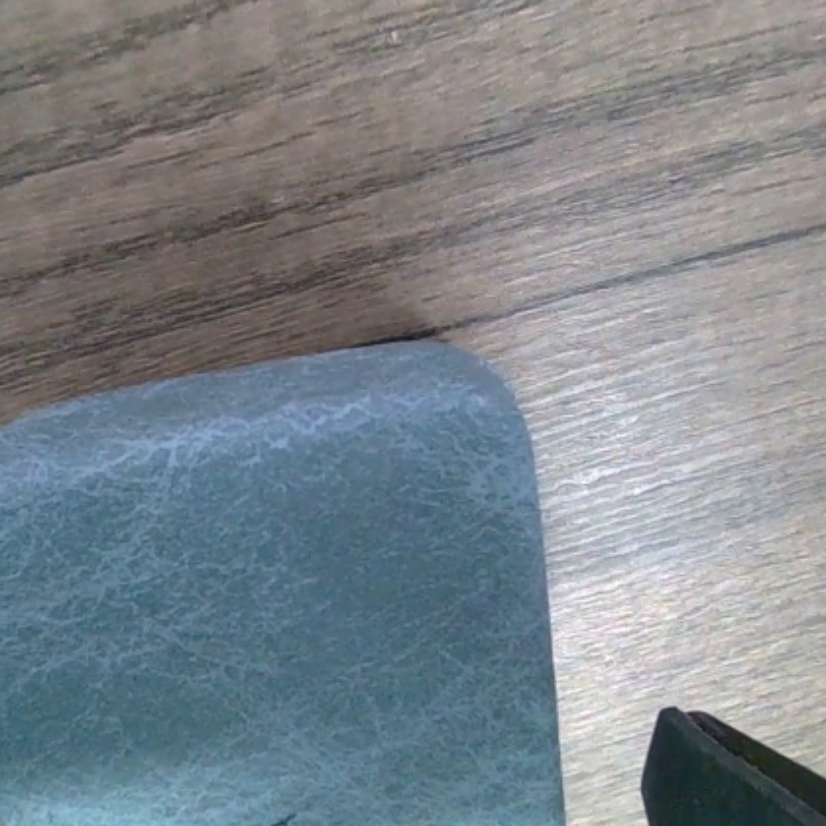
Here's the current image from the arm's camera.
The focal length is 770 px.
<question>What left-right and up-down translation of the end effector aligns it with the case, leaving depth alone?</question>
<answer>left by 0.8 cm, then up by 2.1 cm</answer>
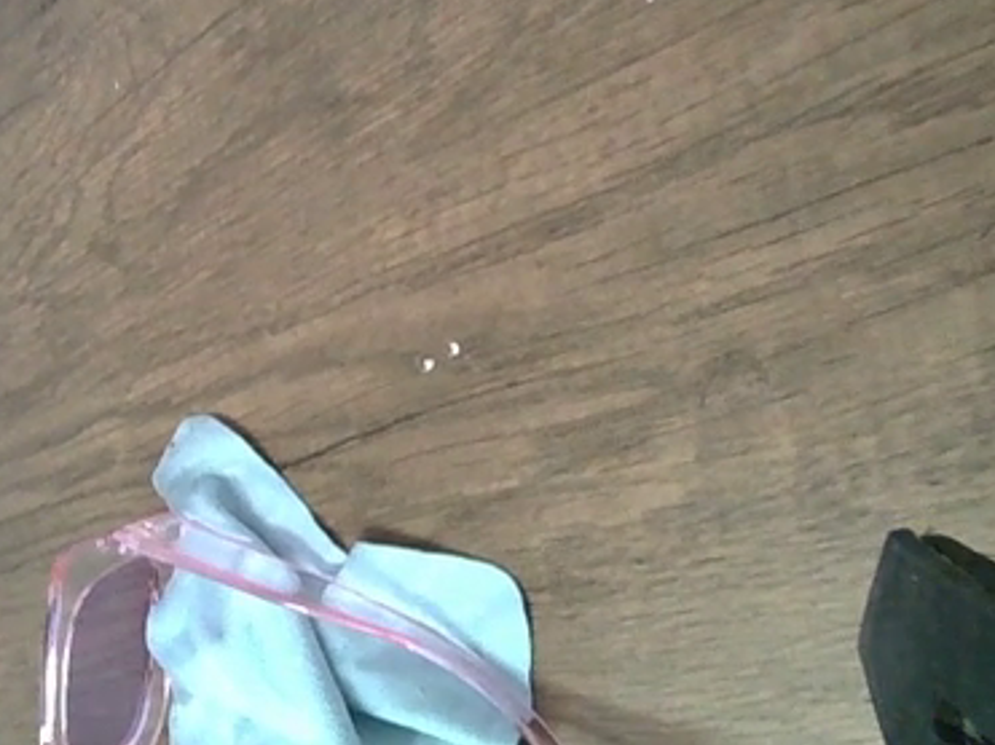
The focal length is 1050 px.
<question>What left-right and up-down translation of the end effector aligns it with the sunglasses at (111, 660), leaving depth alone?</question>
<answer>left by 6.7 cm, then down by 13.9 cm</answer>
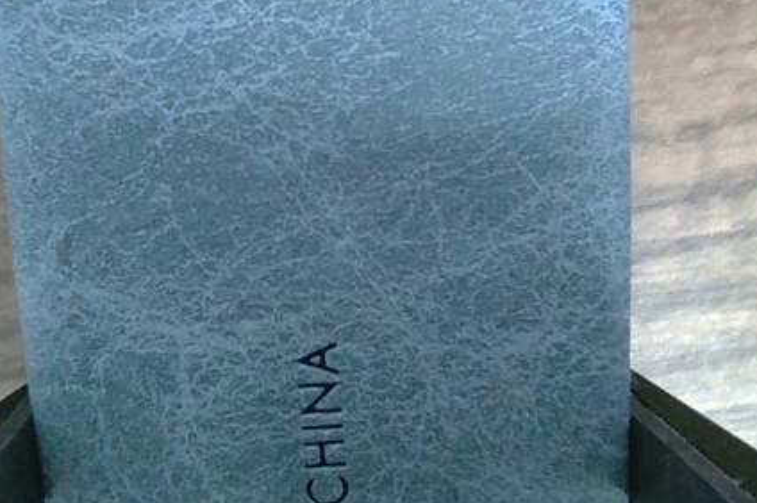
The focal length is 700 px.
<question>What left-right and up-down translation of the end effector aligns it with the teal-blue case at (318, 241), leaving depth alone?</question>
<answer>left by 0.2 cm, then up by 3.3 cm</answer>
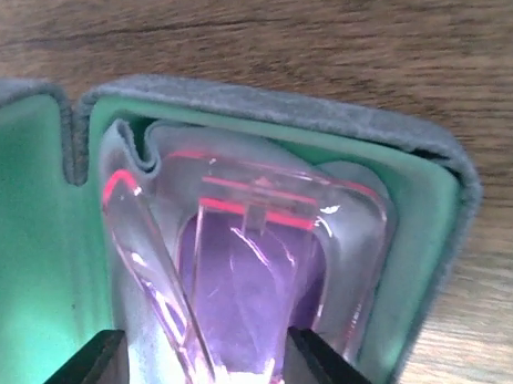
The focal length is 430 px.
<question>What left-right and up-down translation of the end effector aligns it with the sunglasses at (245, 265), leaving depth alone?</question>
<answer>right by 0.8 cm, then up by 2.1 cm</answer>
